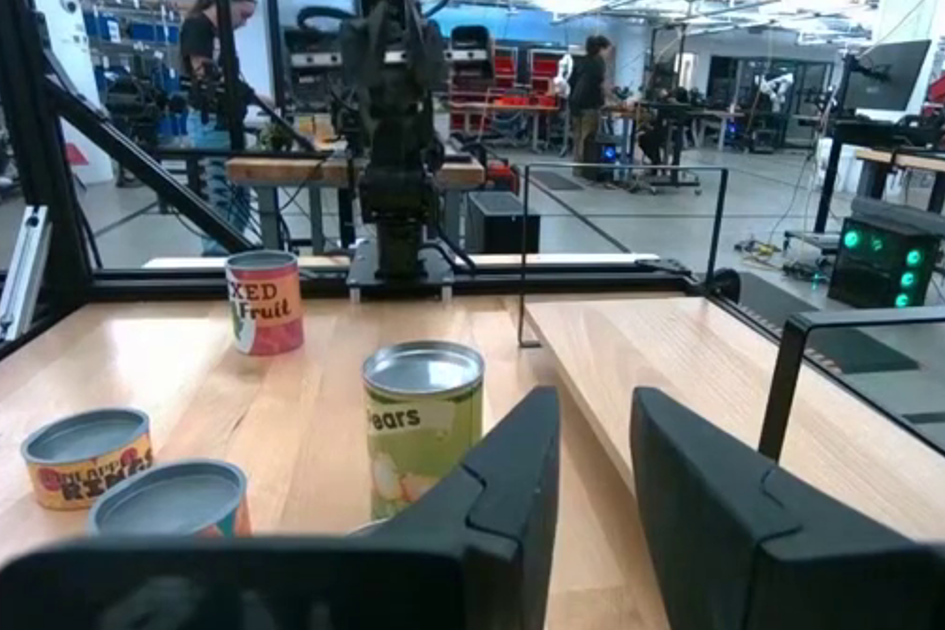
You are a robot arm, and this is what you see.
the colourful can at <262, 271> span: 9.8 cm
